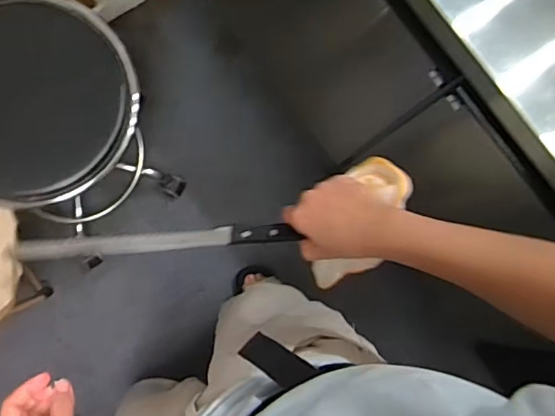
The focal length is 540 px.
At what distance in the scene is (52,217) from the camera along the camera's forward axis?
1.280m

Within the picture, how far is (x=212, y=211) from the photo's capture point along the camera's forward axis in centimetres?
168.5

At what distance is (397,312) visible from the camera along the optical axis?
1690mm

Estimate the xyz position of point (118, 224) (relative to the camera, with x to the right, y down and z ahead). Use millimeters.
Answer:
(-408, 43, 1358)

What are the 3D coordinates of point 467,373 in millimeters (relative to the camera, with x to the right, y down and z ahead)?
(556, 485, 1620)

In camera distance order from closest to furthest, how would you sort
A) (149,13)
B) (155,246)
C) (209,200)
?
1. (155,246)
2. (149,13)
3. (209,200)

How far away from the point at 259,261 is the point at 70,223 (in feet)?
1.649

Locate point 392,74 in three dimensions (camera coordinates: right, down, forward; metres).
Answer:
(0.302, -0.354, 1.445)

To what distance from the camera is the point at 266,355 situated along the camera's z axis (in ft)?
1.581

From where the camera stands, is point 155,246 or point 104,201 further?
point 104,201

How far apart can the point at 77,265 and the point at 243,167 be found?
0.569 metres

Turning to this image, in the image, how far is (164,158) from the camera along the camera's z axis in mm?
1687

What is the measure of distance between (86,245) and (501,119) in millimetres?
608

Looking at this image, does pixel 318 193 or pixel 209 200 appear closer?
pixel 318 193

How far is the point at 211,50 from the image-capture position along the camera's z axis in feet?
5.155

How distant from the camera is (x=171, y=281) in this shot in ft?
4.668

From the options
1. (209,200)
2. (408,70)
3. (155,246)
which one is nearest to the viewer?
(155,246)

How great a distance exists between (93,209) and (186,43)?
1.859 ft

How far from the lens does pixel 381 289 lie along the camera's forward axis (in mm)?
1690

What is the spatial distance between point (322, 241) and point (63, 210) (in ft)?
3.202

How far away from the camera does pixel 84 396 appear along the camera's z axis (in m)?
1.362

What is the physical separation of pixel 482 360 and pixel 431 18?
1.135 meters

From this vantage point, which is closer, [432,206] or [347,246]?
[347,246]
